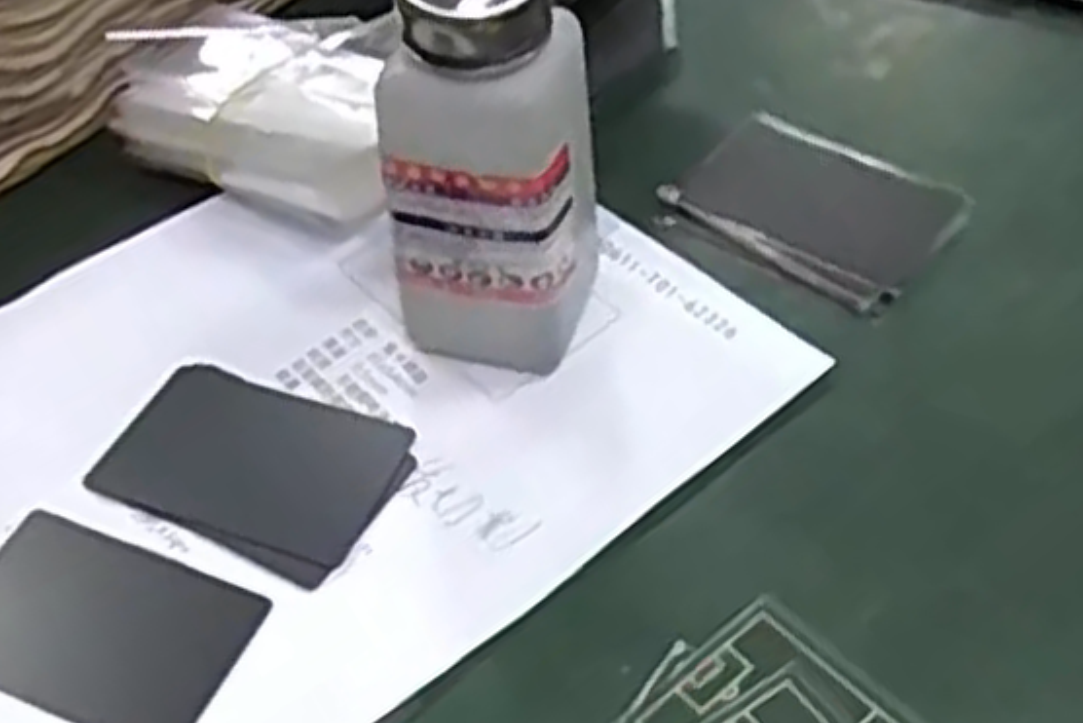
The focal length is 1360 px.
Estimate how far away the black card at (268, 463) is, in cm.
41.1
